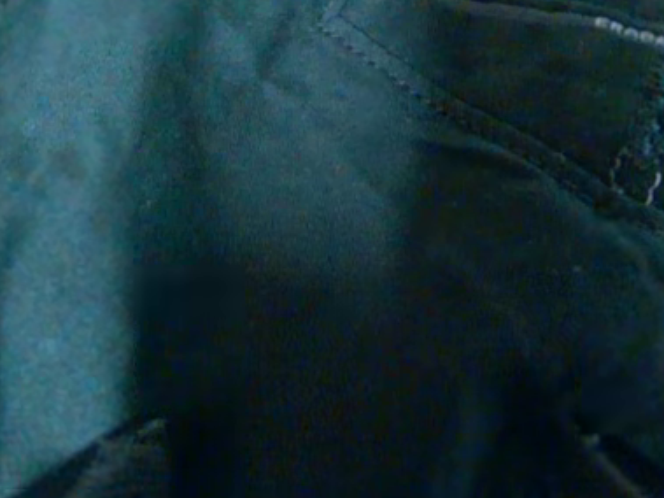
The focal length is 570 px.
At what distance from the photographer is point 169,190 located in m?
0.119

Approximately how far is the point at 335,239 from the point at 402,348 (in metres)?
0.026

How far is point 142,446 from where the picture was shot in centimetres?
8.7

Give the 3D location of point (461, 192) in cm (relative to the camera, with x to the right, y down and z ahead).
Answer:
(2.9, -1.3, 12.6)

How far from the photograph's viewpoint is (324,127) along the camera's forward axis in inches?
5.08

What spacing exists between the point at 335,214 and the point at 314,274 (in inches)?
0.55

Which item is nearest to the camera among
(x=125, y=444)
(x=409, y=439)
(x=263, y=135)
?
(x=125, y=444)

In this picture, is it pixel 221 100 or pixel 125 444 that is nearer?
pixel 125 444

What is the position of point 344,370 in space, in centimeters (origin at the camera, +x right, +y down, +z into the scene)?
(0.3, 2.4, 11.1)

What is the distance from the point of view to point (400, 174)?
0.126 m

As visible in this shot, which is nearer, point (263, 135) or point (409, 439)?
point (409, 439)

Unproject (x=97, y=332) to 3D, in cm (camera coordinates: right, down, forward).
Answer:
(-4.3, 1.5, 10.8)

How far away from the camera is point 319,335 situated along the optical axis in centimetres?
11.3

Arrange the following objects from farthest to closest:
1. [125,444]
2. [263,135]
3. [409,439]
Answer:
[263,135] > [409,439] > [125,444]

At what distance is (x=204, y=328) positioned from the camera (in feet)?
0.369

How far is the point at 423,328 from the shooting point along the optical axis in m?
0.112

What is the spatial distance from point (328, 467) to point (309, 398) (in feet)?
0.042

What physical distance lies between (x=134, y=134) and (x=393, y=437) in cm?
8.1

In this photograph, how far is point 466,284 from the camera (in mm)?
117

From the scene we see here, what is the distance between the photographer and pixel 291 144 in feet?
0.414

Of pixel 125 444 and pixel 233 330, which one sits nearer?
pixel 125 444

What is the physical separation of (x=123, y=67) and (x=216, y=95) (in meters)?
0.021

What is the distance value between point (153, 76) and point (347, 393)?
0.262ft
